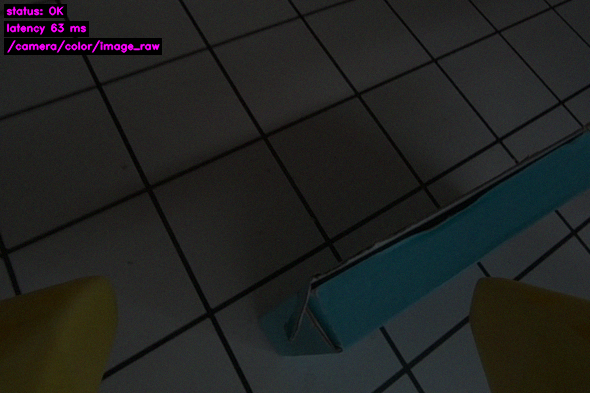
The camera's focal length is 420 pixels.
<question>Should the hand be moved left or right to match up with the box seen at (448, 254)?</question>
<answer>To reach the box seen at (448, 254), the hand has to go right.</answer>
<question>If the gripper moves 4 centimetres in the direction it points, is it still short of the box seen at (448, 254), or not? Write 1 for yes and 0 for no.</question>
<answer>1</answer>
